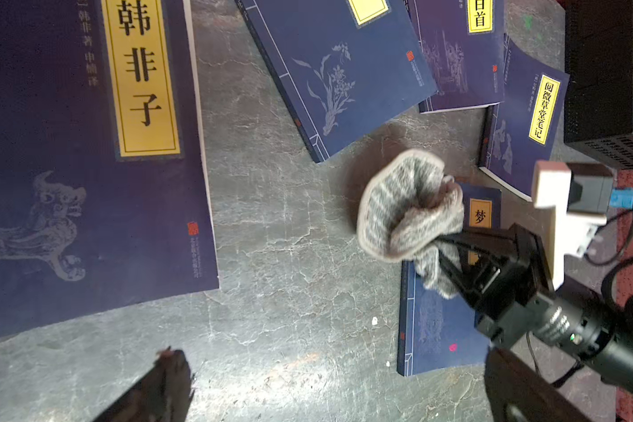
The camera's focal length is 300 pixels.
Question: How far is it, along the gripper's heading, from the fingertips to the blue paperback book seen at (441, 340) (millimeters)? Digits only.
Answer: 155

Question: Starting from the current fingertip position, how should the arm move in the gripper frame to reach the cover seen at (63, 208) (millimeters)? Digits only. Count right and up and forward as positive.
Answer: (-140, 12, 71)

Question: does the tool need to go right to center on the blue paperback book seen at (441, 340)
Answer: yep

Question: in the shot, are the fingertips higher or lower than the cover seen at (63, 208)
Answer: lower

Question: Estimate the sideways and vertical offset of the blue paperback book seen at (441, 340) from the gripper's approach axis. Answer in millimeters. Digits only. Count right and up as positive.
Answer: (109, -186)

